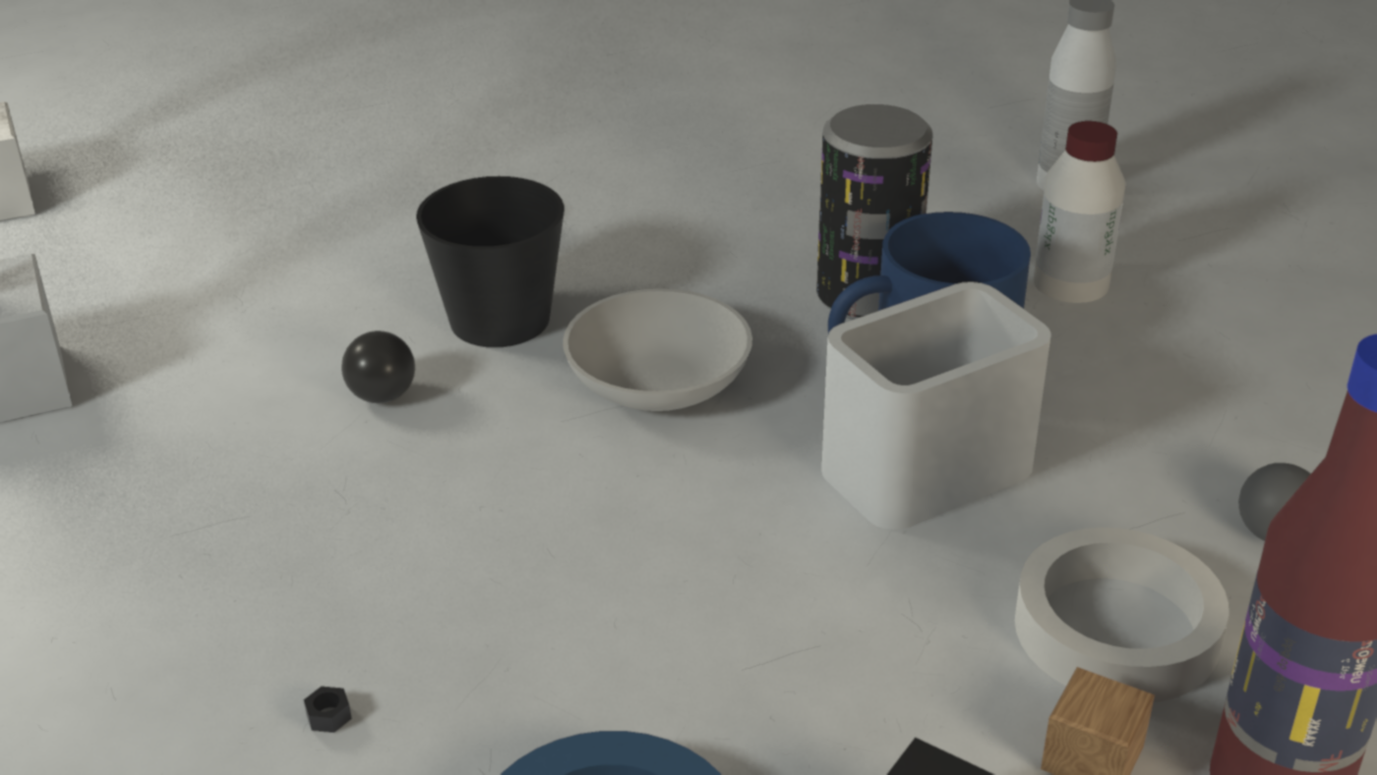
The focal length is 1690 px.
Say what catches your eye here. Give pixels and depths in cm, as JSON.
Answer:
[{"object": "bowl", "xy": [657, 348], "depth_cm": 103.6}, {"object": "bottle", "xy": [1080, 216], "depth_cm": 104.5}]

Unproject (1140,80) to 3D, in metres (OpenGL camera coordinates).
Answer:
(0.359, 0.244, -1.347)

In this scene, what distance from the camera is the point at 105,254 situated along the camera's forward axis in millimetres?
1141

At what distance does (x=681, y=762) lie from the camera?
0.74m

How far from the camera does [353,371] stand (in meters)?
0.97

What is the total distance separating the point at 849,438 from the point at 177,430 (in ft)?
1.28

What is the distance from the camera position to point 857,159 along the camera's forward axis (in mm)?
998

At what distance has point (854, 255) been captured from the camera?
1.04 meters

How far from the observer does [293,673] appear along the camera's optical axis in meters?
0.82

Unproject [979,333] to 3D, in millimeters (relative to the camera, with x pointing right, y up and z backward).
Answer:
(162, 30, -942)

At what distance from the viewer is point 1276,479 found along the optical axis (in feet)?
2.85

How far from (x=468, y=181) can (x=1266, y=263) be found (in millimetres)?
525

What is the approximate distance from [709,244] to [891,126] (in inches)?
6.99

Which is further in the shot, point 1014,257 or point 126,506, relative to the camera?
point 1014,257

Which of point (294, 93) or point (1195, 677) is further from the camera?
point (294, 93)

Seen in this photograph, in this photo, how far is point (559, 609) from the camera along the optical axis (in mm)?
853

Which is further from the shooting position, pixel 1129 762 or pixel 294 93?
pixel 294 93

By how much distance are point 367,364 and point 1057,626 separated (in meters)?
0.42
